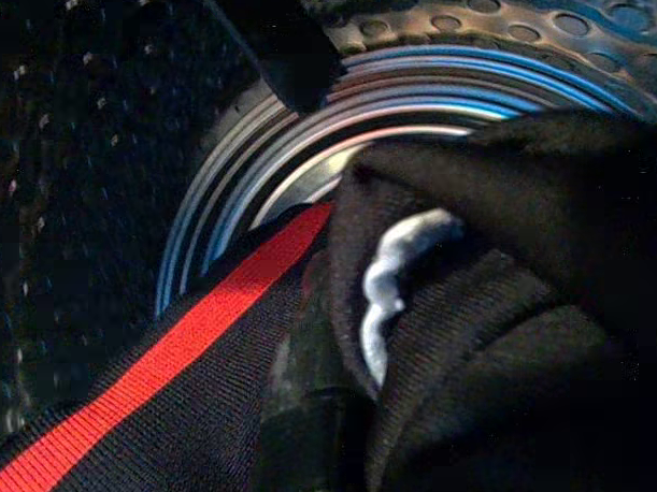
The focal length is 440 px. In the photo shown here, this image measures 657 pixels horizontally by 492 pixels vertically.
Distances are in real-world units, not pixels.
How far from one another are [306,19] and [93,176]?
1.007 feet

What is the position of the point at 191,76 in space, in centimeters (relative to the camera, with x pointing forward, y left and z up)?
(40.8, 13.0, 16.1)

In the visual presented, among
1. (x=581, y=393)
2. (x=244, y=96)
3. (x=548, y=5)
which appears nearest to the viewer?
(x=581, y=393)

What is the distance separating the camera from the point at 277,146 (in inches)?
20.36

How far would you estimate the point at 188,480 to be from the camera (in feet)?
0.264

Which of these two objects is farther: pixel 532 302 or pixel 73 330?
pixel 73 330

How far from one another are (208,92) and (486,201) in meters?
0.436

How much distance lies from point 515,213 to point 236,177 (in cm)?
48.5

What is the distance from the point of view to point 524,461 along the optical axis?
0.205ft

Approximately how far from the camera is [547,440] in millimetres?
61

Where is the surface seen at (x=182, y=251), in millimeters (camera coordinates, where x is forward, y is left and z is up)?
(511, 173, -7)

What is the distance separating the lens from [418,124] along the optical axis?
474mm

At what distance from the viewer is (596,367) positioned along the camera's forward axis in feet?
0.203

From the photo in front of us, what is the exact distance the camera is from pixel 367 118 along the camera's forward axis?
0.494m

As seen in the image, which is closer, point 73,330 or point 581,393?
point 581,393

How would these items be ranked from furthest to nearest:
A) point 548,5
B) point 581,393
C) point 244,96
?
point 244,96 → point 548,5 → point 581,393

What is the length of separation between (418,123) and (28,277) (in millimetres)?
389

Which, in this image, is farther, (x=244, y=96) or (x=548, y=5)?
(x=244, y=96)

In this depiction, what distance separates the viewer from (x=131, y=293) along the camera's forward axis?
0.448 m

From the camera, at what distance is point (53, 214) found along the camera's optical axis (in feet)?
1.095

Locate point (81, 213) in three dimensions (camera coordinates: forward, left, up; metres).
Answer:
(0.363, 0.208, 0.028)

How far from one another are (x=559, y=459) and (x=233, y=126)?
486 mm

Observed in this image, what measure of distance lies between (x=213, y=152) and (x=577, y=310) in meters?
0.480
